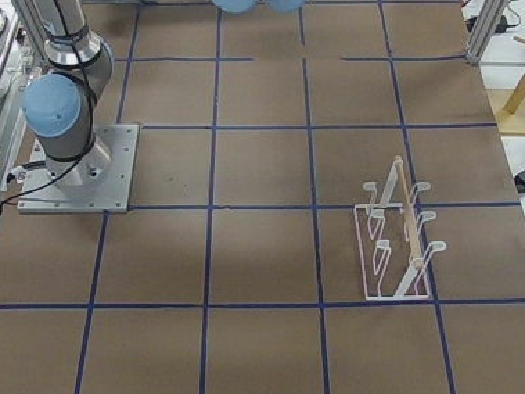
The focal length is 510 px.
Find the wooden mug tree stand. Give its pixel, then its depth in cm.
(518, 110), 140.0 cm
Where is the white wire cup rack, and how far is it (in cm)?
(395, 253), 111.2 cm
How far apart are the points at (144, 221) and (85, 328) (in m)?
0.267
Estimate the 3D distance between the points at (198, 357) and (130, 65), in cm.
83.7
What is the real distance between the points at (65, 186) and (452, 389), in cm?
93.6
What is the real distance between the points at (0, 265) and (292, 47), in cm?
94.5
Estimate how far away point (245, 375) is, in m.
0.991
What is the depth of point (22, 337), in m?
1.028
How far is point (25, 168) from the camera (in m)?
1.216
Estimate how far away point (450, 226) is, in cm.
114.8
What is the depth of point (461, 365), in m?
0.995
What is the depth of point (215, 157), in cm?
124.9
